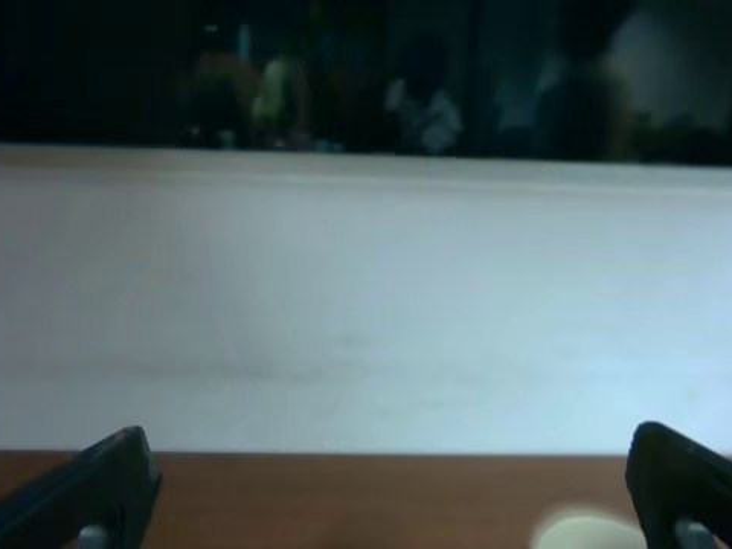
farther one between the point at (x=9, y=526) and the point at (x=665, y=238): the point at (x=665, y=238)
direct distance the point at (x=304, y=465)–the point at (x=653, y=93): 62.2 centimeters
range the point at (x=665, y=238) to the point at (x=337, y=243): 38.4 centimeters
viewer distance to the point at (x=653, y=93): 54.7 centimeters
